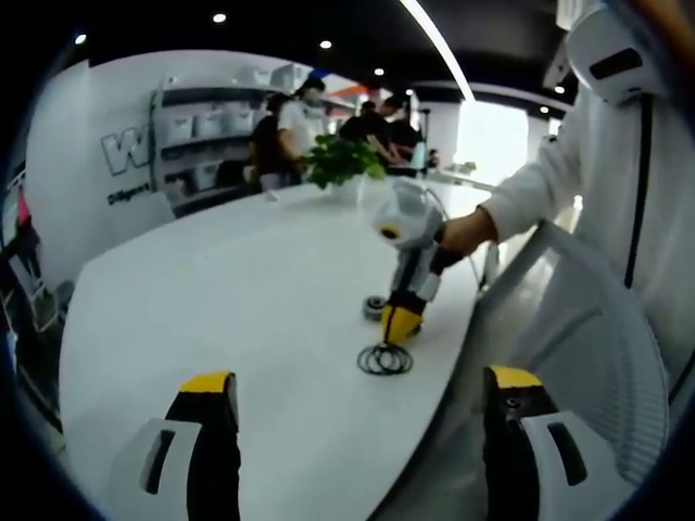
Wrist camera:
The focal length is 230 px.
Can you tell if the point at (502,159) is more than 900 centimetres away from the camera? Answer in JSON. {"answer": false}
